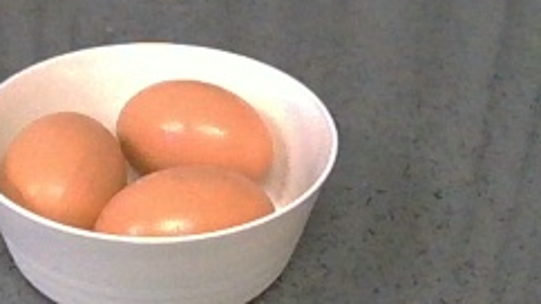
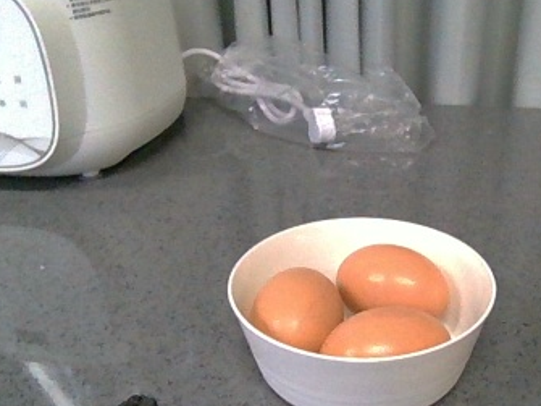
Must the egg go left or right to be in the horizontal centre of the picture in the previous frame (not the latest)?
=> right
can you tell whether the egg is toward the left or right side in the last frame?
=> right
